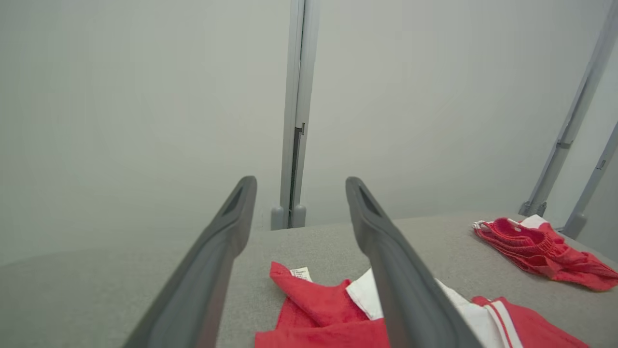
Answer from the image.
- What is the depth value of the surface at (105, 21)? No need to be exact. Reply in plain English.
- It's roughly 459 millimeters from the lens.
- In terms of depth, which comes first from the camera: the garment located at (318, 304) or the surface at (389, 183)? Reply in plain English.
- The garment located at (318, 304) is the nearer one.
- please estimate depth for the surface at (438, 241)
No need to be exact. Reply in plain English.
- Approximately 433 millimeters.
